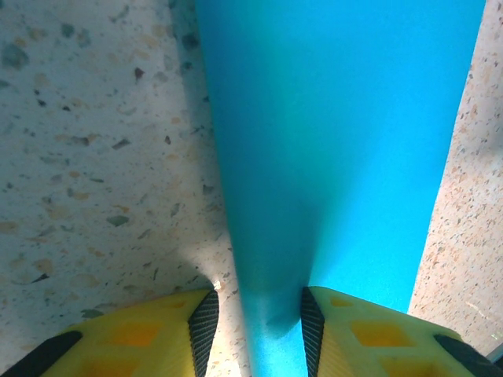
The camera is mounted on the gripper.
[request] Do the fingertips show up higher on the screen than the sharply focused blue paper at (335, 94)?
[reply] No.
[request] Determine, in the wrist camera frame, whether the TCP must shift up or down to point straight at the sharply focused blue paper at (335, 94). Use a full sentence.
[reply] As shown by the wrist cam, the gripper reaches the sharply focused blue paper in aim by moving up.
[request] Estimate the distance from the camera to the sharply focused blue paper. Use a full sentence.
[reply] As far as I can tell, the sharply focused blue paper is 80 mm from the camera.
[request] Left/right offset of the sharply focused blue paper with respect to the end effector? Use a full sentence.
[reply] Lining my fingers up with the sharply focused blue paper takes a sideways move of 20 mm right.
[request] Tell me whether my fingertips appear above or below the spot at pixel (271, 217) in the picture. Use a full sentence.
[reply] The fingertips appear below the spot at pixel (271, 217) in the picture.
